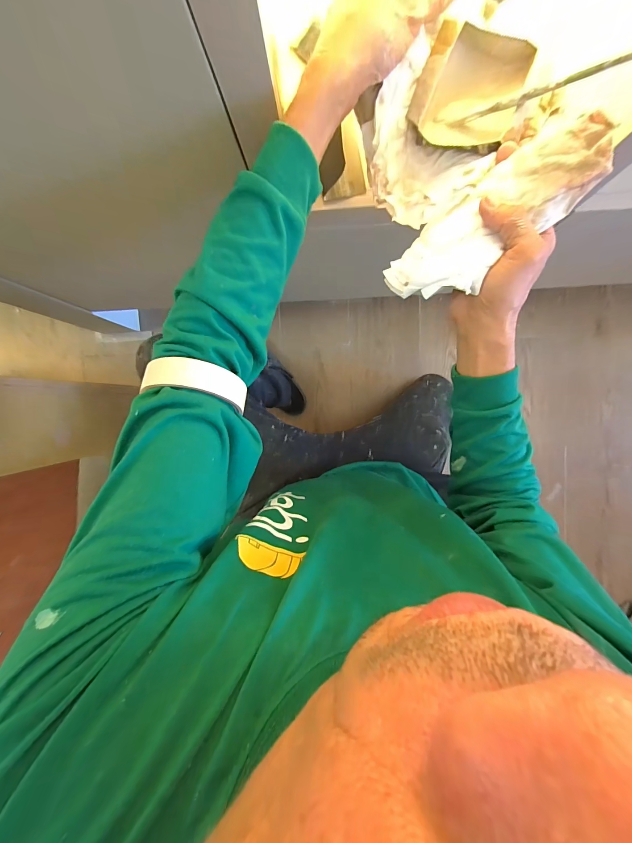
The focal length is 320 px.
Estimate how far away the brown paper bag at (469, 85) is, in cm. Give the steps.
Opposite edges: (487, 30), (444, 147)
True size ≈ 10.8 cm
Size in pixels = sqrt((487 - 444)^2 + (147 - 30)^2) = 125 px
Distance = focal length * true size / size in pixels = 320 * 10.8 / 125 = 27.6 cm
